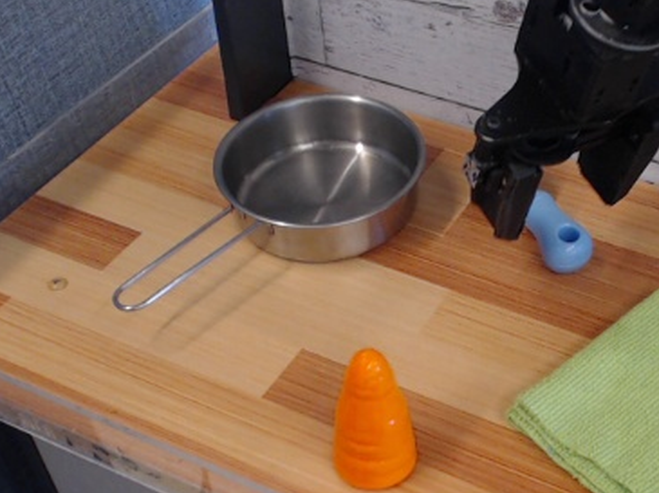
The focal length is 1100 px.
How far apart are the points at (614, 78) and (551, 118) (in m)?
0.03
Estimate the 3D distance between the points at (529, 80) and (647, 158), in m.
0.07
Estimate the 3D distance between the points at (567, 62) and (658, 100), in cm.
5.8
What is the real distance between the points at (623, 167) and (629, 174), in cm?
0.4
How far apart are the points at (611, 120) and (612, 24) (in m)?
0.05
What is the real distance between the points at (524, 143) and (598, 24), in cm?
5.8
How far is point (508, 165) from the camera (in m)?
0.41
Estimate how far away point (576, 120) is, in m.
0.41
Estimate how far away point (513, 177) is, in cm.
41.4
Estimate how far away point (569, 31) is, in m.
0.40
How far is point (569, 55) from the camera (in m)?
0.40
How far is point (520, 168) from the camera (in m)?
0.41
